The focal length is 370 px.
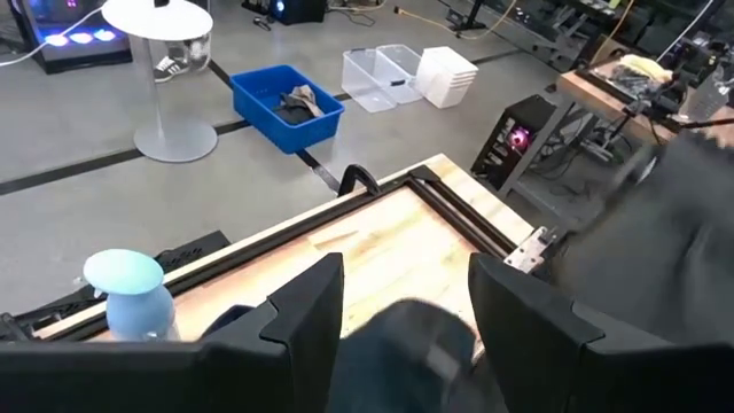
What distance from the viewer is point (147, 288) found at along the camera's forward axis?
344mm

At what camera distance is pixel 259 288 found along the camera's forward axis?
627mm

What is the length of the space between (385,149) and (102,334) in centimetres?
243.3

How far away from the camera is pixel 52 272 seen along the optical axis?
4.750ft

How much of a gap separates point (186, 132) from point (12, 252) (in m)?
1.129

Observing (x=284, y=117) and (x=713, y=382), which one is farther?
(x=284, y=117)

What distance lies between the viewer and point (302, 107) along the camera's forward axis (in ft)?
9.276

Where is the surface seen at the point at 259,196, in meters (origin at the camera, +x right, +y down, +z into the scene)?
(-0.632, -0.079, 2.116)

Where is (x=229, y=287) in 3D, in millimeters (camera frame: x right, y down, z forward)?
(-234, 127, 615)

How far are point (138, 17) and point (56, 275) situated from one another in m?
1.149

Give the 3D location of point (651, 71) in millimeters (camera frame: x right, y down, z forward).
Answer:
(1786, -883, 2332)

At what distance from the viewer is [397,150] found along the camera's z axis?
2825 mm

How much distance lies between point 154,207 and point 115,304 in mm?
1729

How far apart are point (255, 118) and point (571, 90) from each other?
197.0 cm

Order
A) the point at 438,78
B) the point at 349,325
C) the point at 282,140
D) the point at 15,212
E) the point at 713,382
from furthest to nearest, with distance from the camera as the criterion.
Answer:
the point at 438,78
the point at 282,140
the point at 15,212
the point at 349,325
the point at 713,382

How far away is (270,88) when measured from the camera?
279.7 cm

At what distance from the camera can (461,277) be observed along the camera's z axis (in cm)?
76.4

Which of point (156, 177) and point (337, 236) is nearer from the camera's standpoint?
point (337, 236)

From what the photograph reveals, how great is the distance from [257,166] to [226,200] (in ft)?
1.140

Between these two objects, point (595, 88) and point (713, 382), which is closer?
point (713, 382)

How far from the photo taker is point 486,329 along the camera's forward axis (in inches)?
3.65

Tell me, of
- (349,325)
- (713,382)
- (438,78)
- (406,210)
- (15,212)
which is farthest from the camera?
(438,78)

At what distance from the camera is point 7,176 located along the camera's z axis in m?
1.678
